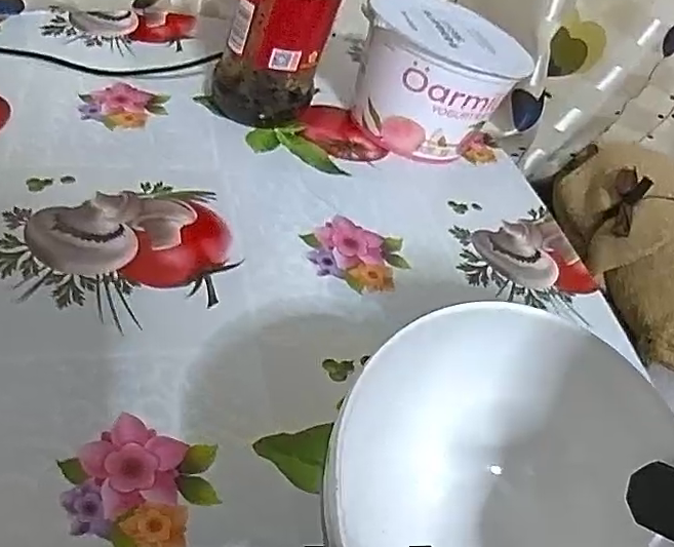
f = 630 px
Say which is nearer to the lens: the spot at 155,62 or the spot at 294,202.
the spot at 294,202

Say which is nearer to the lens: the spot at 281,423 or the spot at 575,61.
the spot at 281,423

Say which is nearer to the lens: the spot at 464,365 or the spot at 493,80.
the spot at 464,365

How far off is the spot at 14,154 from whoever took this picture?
around 312 mm

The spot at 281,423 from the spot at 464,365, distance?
around 98 mm

